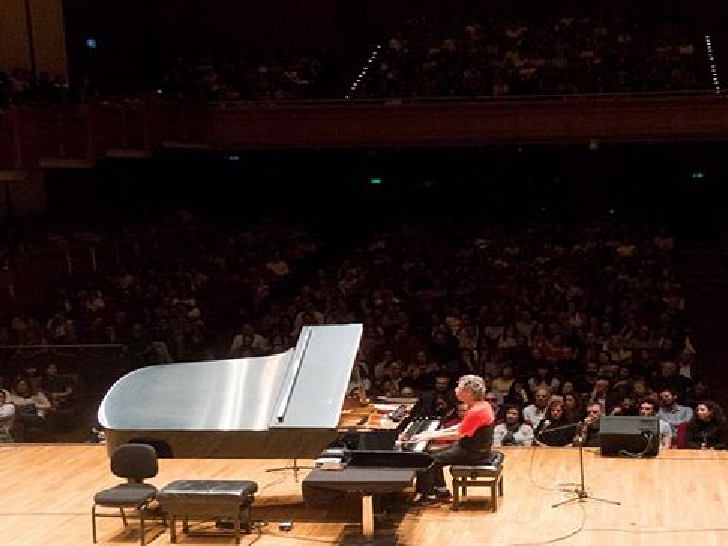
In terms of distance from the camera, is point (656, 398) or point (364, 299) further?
point (364, 299)

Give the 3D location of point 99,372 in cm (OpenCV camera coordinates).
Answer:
(-285, 108, 1162)

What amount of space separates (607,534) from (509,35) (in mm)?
15266

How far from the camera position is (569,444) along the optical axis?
9.06m

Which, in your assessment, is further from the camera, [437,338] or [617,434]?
[437,338]

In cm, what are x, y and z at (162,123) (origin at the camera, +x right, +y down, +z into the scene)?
(-328, -244, 1764)

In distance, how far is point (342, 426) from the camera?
7.81 metres

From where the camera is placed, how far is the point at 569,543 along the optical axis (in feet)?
22.1

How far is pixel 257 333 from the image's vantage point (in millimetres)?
13458

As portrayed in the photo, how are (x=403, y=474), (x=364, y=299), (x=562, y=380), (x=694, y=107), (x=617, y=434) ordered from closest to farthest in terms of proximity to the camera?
(x=403, y=474) < (x=617, y=434) < (x=562, y=380) < (x=364, y=299) < (x=694, y=107)

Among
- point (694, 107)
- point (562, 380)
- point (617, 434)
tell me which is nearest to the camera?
point (617, 434)

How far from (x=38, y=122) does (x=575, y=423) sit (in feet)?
30.9

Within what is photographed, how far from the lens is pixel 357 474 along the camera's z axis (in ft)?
22.4

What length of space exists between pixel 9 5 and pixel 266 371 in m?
12.7

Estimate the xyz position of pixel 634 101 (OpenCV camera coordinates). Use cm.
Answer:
(448, -286, 1728)

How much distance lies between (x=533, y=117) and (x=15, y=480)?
449 inches

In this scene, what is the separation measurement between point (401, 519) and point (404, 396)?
1.92 metres

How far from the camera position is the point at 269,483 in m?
8.34

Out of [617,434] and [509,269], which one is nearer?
[617,434]

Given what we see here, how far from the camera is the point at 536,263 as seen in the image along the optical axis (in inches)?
622

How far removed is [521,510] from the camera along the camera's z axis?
7.40m

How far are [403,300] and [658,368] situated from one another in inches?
159

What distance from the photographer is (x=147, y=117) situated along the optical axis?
17.4m
